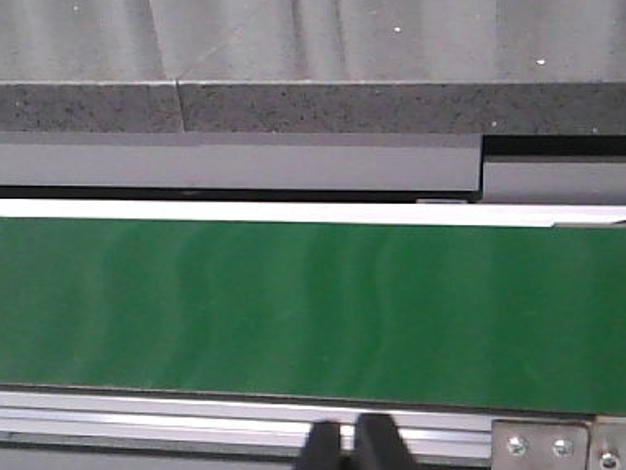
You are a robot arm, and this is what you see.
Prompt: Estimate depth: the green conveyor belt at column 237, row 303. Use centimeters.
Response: Roughly 37.0 cm

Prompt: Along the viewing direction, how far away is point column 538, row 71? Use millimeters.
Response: Roughly 584 mm

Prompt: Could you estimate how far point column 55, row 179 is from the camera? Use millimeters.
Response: Roughly 663 mm

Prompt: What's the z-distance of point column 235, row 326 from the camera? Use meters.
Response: Roughly 0.353 m

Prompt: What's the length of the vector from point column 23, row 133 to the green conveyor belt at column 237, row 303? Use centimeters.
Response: Roughly 34.7 cm

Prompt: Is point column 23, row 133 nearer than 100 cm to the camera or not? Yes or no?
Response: Yes

